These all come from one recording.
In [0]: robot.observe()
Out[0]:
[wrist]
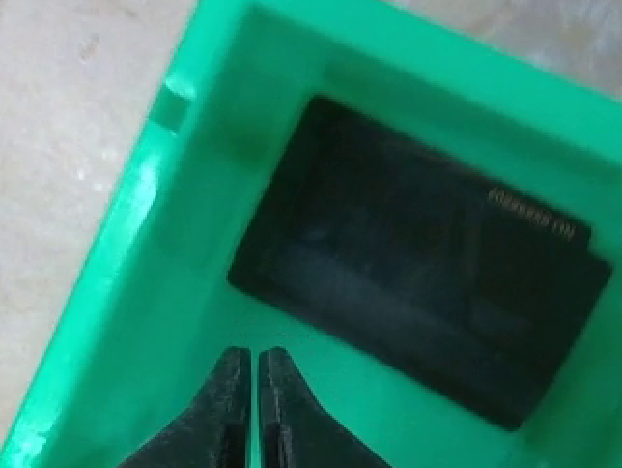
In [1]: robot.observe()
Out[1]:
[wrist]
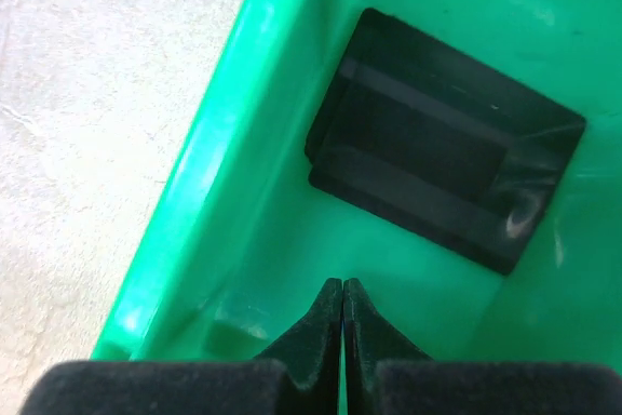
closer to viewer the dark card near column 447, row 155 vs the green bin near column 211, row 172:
green bin
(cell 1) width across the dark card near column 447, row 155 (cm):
6.7
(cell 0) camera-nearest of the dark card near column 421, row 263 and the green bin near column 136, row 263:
green bin
